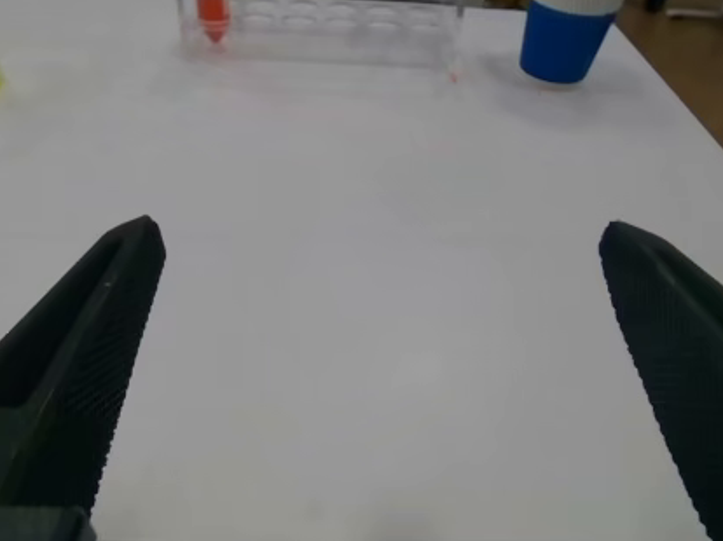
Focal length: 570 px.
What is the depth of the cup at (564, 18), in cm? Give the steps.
Real size ≈ 6.4 cm
Edge pixels: (528, 13), (609, 25)
Size in the image = √((609 - 528)² + (25 - 13)²) = 82 px
Distance = focal length × real size / size in the image = 570 × 6.4 / 82 = 44.5 cm
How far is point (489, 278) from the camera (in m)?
0.322
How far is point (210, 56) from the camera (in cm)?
50.5
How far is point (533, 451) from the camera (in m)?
0.247
